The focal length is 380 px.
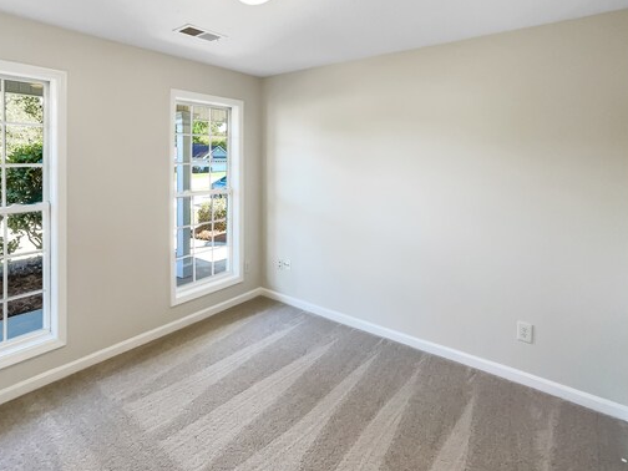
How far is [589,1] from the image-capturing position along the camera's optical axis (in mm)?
2282

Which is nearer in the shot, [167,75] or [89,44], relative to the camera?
[89,44]

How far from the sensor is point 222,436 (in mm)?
2151

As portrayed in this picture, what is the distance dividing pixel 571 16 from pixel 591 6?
144 millimetres

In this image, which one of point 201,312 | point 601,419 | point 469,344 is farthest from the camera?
point 201,312

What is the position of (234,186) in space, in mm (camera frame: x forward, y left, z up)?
(4126, 899, 554)

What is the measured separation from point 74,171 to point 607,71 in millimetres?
3603

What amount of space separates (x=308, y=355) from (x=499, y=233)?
68.8 inches

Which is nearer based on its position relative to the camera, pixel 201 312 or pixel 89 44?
pixel 89 44

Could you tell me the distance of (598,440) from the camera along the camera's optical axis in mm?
2323

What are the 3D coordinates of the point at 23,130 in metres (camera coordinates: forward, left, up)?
(2.45, 2.05, 0.74)

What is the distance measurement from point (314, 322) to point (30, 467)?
2.47 metres

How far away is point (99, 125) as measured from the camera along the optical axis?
2742 millimetres

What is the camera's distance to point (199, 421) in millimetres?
2267

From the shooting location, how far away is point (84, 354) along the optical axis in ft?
9.17

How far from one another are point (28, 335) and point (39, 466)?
106cm

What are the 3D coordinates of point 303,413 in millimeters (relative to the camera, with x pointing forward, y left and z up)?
(2411, 78, -1123)

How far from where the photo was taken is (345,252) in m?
3.74

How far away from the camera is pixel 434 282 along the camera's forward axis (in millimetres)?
3232

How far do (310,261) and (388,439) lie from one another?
6.71 ft

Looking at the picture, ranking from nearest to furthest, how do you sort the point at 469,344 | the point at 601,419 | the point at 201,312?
the point at 601,419 < the point at 469,344 < the point at 201,312

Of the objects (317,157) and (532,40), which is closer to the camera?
(532,40)

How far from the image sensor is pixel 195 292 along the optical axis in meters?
3.71
